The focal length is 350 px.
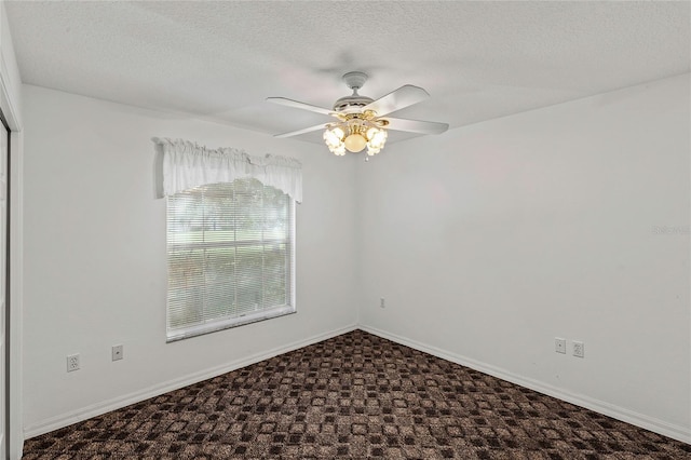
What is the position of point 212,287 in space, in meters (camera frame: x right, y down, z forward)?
(-1.29, 0.56, 3.41)

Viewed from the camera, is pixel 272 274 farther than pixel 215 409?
Yes

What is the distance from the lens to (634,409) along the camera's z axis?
2521 millimetres

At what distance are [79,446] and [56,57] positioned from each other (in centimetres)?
240

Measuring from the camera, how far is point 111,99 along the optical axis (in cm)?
268

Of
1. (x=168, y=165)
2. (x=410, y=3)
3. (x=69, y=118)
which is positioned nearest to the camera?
(x=410, y=3)

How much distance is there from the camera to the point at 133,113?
111 inches

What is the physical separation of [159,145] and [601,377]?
3996mm

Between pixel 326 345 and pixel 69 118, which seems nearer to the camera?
pixel 69 118

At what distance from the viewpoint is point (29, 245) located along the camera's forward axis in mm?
2393

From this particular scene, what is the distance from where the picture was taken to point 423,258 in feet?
12.8

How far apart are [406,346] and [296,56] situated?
326 cm

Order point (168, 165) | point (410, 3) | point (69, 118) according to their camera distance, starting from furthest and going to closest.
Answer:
point (168, 165), point (69, 118), point (410, 3)

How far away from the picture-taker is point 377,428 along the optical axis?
2461 mm

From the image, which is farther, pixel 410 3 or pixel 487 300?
pixel 487 300

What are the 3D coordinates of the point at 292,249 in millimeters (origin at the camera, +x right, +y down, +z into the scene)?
(-612, 229, 4020)

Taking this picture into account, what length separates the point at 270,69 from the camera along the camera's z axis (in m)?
2.16

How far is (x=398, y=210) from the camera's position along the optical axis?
4.13 m

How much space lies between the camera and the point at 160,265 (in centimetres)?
301

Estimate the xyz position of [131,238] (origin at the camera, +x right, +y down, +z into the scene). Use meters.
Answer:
(-1.74, 0.07, 2.84)

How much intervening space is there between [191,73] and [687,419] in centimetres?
394

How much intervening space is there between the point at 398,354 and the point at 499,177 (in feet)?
6.87

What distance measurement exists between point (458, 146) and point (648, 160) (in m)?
1.51
